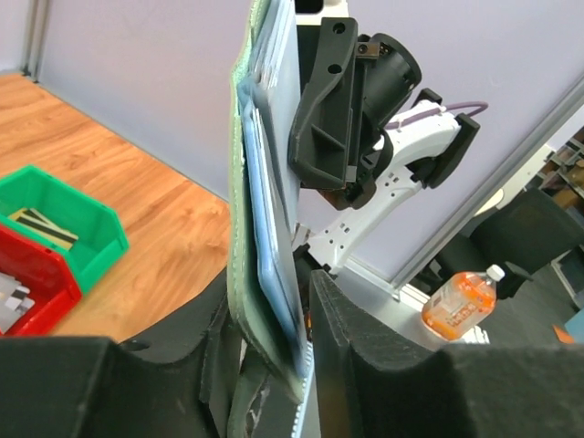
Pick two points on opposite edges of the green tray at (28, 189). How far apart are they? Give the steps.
Physical span ≈ 18.5 cm
Edge pixels: (2, 179), (113, 263)
Span in the image = √((113 - 2)² + (263 - 179)²) = 139 px
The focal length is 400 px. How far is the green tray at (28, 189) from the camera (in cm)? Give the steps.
Depth = focal length × physical span / span in the image = 400 × 18.5 / 139 = 53.2 cm
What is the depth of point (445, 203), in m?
0.85
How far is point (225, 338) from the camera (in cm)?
8.6
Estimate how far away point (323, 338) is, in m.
0.09
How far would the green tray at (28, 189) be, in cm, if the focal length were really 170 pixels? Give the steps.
Depth = focal length × physical span / span in the image = 170 × 18.5 / 139 = 22.6 cm
